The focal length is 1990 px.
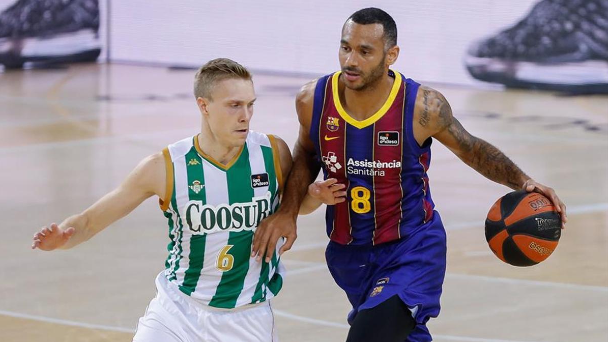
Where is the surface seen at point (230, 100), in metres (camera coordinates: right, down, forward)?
(-0.33, -0.32, 8.88)

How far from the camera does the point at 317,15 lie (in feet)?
131

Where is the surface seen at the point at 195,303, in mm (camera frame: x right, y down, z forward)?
(-497, 607, 9125)

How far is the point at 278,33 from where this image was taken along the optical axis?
4116 cm

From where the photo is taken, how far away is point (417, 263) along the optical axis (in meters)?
9.81

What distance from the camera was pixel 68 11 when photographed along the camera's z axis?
44.1 m

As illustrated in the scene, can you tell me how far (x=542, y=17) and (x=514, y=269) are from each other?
2037cm

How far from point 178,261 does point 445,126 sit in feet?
5.10

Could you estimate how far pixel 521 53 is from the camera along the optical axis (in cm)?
3644

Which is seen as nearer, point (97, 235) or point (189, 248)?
point (189, 248)

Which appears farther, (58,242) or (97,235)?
(97,235)

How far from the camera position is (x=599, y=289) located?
48.8 feet

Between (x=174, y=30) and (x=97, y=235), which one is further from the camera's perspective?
(x=174, y=30)

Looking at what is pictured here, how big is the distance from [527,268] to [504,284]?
880 mm

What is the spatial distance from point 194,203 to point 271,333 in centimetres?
71

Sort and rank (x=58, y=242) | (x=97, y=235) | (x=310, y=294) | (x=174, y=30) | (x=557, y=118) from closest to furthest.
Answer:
1. (x=58, y=242)
2. (x=310, y=294)
3. (x=97, y=235)
4. (x=557, y=118)
5. (x=174, y=30)

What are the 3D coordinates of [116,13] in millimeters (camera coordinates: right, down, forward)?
(-4208, -3529, 44625)

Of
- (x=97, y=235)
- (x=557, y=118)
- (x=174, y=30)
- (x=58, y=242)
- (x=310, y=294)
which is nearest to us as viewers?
(x=58, y=242)

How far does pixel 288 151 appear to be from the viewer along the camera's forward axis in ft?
32.2

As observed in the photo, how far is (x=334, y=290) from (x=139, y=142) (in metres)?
12.1

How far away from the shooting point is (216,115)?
8.97m

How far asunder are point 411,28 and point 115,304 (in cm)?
2499

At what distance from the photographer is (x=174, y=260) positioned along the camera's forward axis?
9.34 meters
